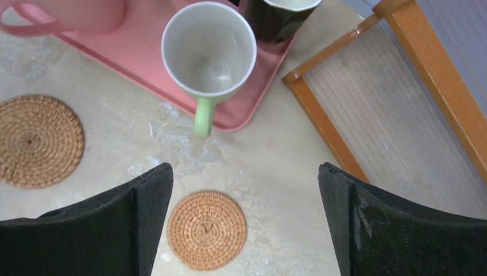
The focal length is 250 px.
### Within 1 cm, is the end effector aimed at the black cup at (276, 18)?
no

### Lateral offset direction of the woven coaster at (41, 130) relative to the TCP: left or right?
left

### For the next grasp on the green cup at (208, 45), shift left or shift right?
left

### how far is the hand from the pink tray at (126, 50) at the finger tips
24.3 cm

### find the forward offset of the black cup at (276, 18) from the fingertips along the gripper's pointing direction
15.5 cm

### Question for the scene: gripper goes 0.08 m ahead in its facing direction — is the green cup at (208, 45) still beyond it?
yes

